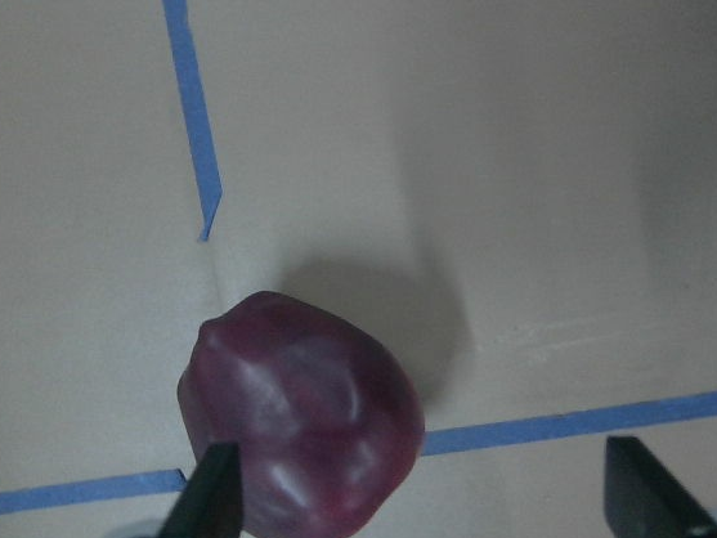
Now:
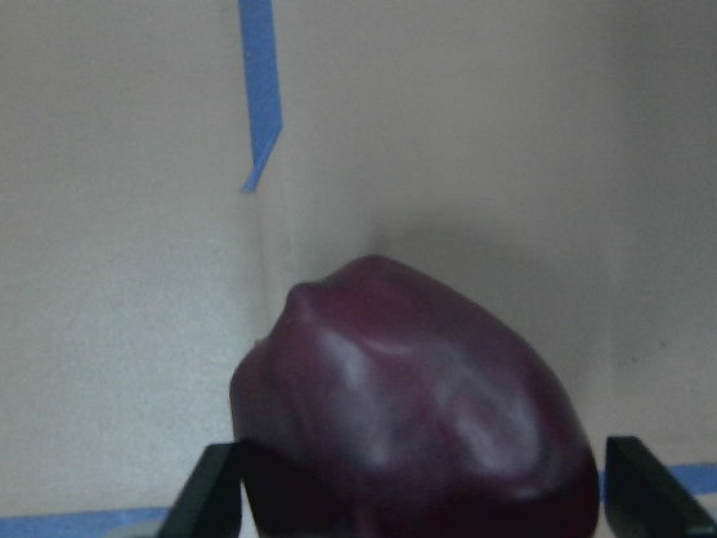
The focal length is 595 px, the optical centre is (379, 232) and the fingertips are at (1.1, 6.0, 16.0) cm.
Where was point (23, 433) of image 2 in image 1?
[67, 424]
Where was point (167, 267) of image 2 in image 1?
[153, 299]
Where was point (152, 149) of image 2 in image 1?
[133, 216]
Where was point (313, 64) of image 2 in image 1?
[239, 147]
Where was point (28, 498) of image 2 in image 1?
[74, 469]
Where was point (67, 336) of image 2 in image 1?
[90, 354]
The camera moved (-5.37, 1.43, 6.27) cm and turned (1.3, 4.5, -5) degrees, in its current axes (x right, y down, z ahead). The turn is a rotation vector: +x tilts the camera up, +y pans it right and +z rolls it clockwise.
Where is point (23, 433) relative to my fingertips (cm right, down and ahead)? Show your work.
Same point in image 1: (67, 424)
Lens distortion: small
With the camera's turn undone = (67, 424) rotated by (-1.3, -4.5, 5) degrees = (-15, 417)
Shift in x = -15 − 23 = -38 px
Pixels from centre = -15 − 379 = -394 px
Depth = (focal length × move right − pixels from centre × move ahead) / shift = (595 × (-5.37) − (-394) × 6.27) / (-38) = (-3195.15 − (-2470.38)) / (-38) = -724.77 / (-38) = 19.1 cm
Right of the camera = (x − centre x) × depth / focal length = (23 − 379) × 19.1 / 595 = -11.4 cm
Down from the camera = (y − centre y) × depth / focal length = (433 − 232) × 19.1 / 595 = 6.5 cm
From the fingertips = (right, down, depth) − fingertips = (-11.4, 6.5, 19.1) − (1.1, 6.0, 16.0) = (-12.5, 0.5, 3.1) cm
Would closing now pinch that exact spot? no
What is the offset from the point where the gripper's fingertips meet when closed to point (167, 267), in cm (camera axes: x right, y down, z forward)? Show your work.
Same point in image 1: (153, 299)
Lens distortion: small
With the camera's turn undone = (153, 299) rotated by (-1.3, -4.5, 5) degrees = (91, 292)
Shift in x = 91 − 167 = -76 px
Pixels from centre = 91 − 379 = -288 px
Depth = (focal length × move right − pixels from centre × move ahead) / shift = (595 × (-5.37) − (-288) × 6.27) / (-76) = (-3195.15 − (-1805.76)) / (-76) = -1389.39 / (-76) = 18.3 cm
Right of the camera = (x − centre x) × depth / focal length = (167 − 379) × 18.3 / 595 = -6.5 cm
Down from the camera = (y − centre y) × depth / focal length = (267 − 232) × 18.3 / 595 = 1.1 cm
From the fingertips = (right, down, depth) − fingertips = (-6.5, 1.1, 18.3) − (1.1, 6.0, 16.0) = (-7.6, -4.9, 2.3) cm
Would closing now pinch that exact spot? no
